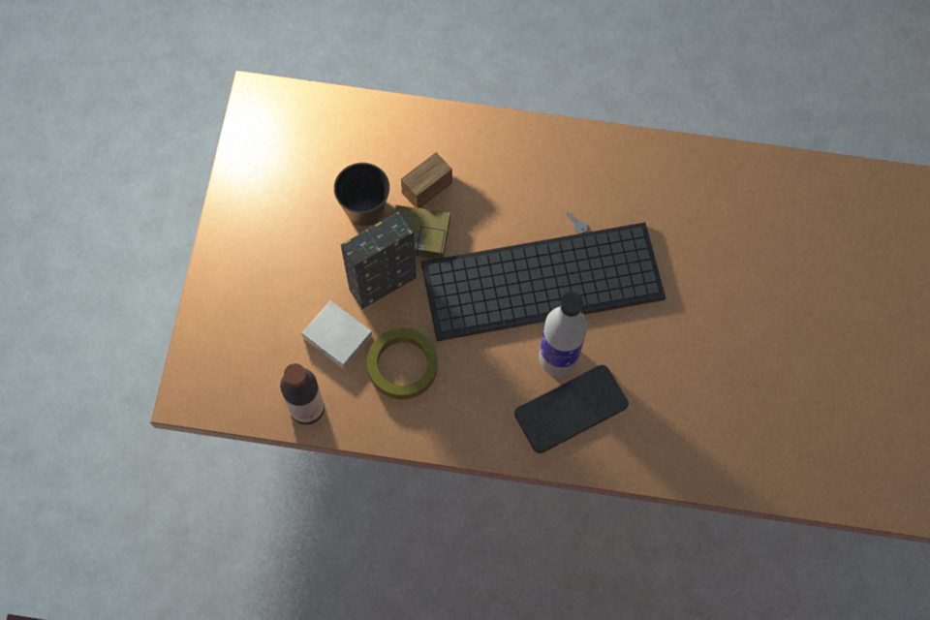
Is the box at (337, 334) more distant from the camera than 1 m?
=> yes
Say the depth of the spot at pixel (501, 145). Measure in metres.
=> roughly 2.09 m
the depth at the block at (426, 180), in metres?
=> roughly 2.01 m
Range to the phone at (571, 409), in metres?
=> roughly 1.93 m
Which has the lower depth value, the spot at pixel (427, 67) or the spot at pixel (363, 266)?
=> the spot at pixel (363, 266)
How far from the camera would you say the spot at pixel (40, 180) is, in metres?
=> roughly 2.91 m
